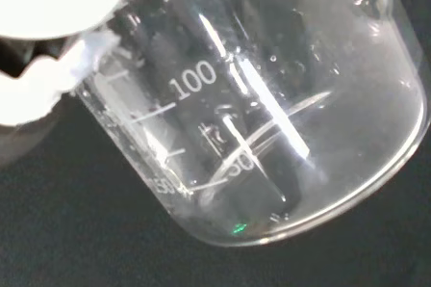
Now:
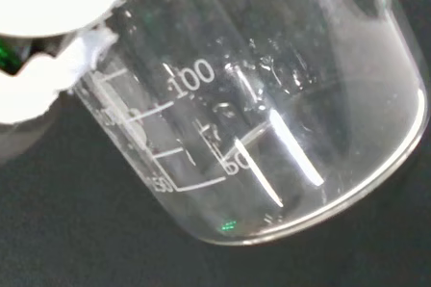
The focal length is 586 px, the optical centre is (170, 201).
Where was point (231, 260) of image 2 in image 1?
[274, 277]
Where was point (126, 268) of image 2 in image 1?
out of view
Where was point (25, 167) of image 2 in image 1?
[45, 186]
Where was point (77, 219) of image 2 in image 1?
[103, 238]
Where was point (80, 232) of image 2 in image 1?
[107, 253]
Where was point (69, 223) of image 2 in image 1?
[95, 244]
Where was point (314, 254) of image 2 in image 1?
[368, 268]
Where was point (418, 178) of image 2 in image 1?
out of view
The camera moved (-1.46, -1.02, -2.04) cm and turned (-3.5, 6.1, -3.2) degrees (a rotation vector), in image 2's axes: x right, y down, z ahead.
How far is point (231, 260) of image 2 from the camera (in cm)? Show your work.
In image 1: (274, 277)
Lens distortion: small
Without the rotation = (274, 277) rotated by (3.5, -6.1, 3.2) degrees = (207, 244)
Parallax in x = 207 - 231 = -24 px
Pixels from centre = 207 - 170 = 37 px
Depth = (focal length * move right - pixels from centre * move ahead) / parallax = (586 * (-1.46) - 37 * (-2.04)) / (-24) = (-855.56 - (-75.48)) / (-24) = -780.08 / (-24) = 32.5 cm
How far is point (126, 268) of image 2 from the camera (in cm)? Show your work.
In image 1: out of view, so can't triangulate
Depth ≈ 30.1 cm
